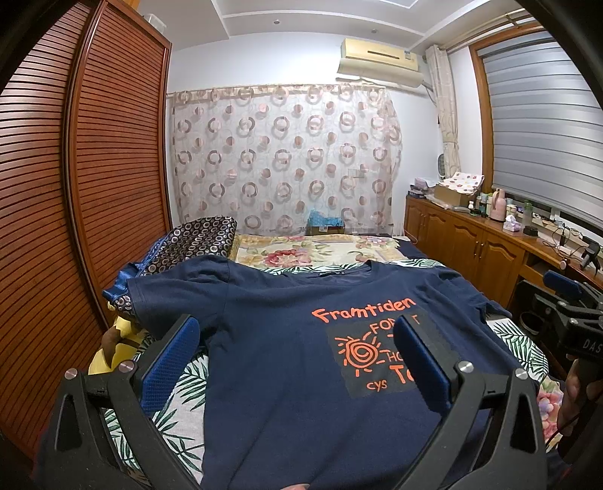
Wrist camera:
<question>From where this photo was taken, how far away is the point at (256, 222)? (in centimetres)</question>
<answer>236.6 centimetres</answer>
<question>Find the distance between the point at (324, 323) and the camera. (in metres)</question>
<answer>0.368 metres</answer>
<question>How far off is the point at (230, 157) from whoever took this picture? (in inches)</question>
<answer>83.6 inches</answer>
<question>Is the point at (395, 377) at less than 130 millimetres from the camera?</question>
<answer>No</answer>
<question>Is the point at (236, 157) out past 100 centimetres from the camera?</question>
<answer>Yes</answer>
